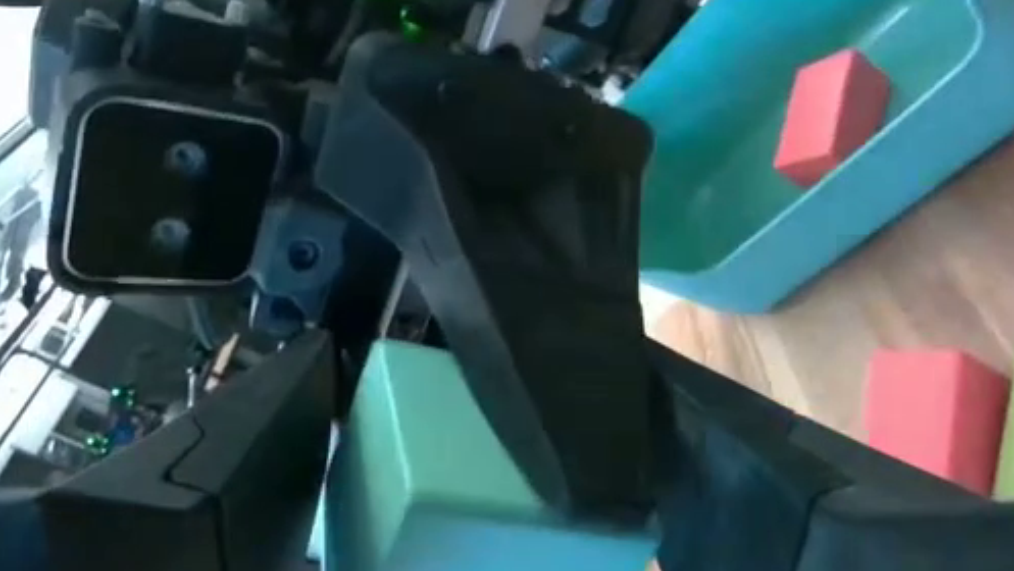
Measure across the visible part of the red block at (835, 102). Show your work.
Physical size ≈ 6.2 cm
Edges: (775, 164), (871, 67)
Size in pixels = √((871 - 775)² + (164 - 67)²) = 136 px
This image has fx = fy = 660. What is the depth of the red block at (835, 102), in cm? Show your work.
Distance from the camera = focal length · physical size / size in pixels = 660 · 6.2 / 136 = 30.1 cm
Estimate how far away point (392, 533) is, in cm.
7.1
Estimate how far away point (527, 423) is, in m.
0.073
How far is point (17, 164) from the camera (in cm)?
355.5
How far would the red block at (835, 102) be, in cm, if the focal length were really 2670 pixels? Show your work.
Distance from the camera = focal length · physical size / size in pixels = 2670 · 6.2 / 136 = 121.7 cm
